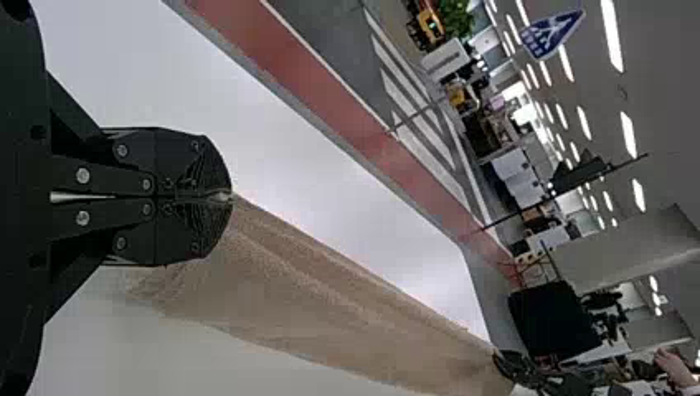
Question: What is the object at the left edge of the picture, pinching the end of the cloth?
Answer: A black robot gripper

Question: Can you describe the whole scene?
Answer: A black gripper holds one end of a brown cloth stretched over a white table, and another dark gripper is at the far end. The view is tilted sideways, showing a large indoor space with rows of ceiling lights, a red strip and white stripes on the floor, and assorted equipment in the background.

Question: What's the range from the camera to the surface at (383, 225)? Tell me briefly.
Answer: Roughly 0.789 m from the viewpoint.

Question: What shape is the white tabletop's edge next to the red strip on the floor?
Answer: It is a long, straight edge running diagonally across the picture.

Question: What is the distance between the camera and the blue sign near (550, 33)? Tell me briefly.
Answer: Maybe 3.087 m.

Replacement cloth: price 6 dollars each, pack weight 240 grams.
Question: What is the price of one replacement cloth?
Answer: 6 dollars

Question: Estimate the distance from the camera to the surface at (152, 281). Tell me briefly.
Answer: Approximately 0.332 m.

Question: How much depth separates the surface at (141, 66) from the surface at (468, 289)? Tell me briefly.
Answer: The surface at (468, 289) sits 0.599 m further back.

